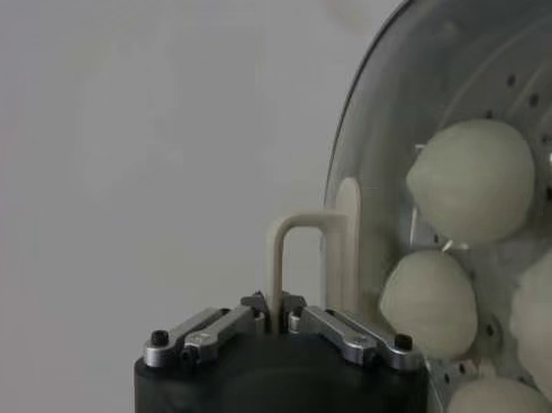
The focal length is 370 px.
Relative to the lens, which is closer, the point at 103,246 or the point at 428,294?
the point at 428,294

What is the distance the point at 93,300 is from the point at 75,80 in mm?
291

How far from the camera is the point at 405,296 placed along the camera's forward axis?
278 mm

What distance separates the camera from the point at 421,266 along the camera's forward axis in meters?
0.282

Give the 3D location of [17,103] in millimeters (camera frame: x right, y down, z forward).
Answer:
(-338, -134, 462)

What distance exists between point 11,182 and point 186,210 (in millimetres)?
233

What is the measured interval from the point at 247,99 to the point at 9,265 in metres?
0.385

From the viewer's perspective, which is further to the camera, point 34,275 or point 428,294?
point 34,275

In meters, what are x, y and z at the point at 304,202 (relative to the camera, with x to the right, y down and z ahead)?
(0.037, -0.005, 0.505)

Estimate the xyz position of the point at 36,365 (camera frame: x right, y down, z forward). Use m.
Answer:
(-0.316, 0.210, 0.467)

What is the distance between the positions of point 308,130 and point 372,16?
181 mm

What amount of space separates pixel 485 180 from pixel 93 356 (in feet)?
1.618

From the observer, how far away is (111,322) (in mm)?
477

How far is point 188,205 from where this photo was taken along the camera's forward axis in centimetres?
48.9

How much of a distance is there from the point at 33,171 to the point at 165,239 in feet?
0.647

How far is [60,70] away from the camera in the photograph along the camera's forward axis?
1.525 ft

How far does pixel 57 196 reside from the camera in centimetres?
47.3

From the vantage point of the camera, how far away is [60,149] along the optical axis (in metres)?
0.473

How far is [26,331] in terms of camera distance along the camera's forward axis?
18.37 inches

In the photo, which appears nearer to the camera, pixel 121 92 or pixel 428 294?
pixel 428 294

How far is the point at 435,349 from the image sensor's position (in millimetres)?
273
